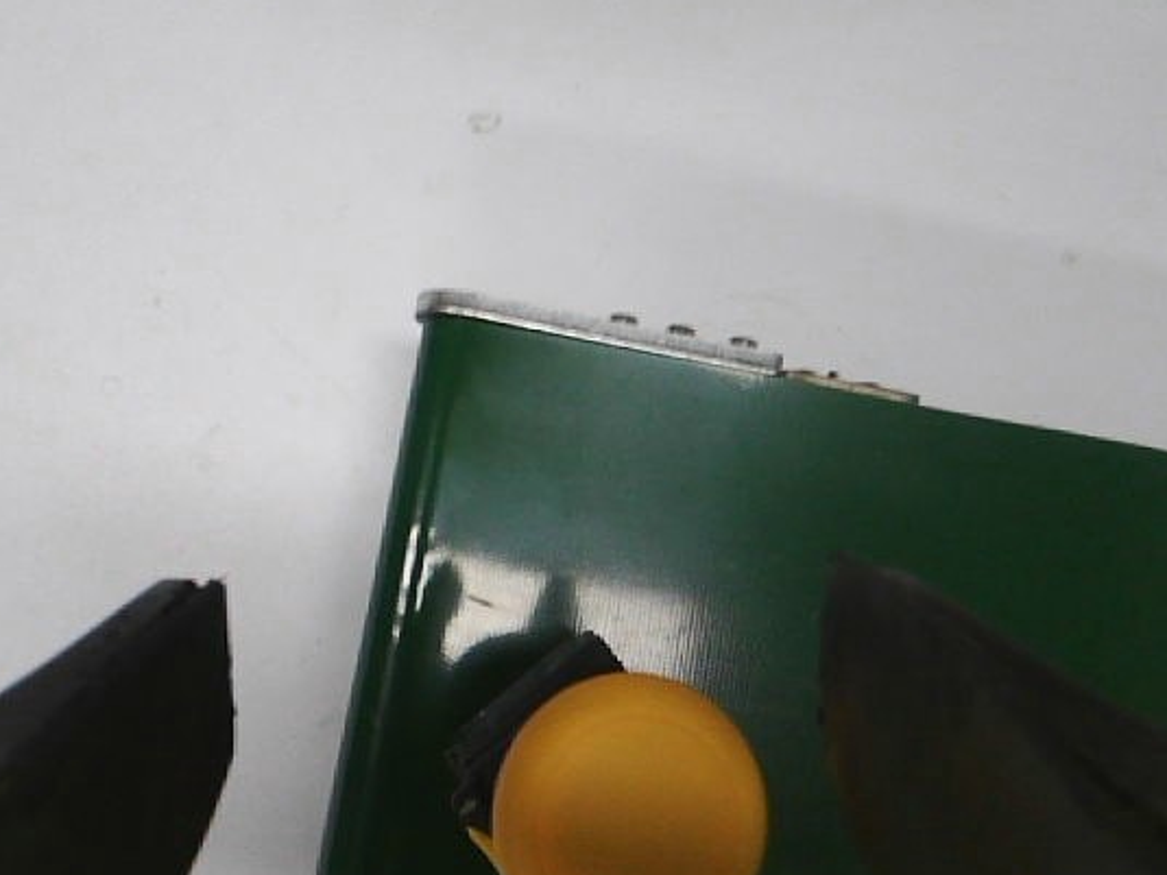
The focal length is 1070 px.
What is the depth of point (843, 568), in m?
0.115
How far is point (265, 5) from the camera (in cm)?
31.1
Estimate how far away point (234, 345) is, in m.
0.292
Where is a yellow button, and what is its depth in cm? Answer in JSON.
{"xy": [627, 843], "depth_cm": 15.6}
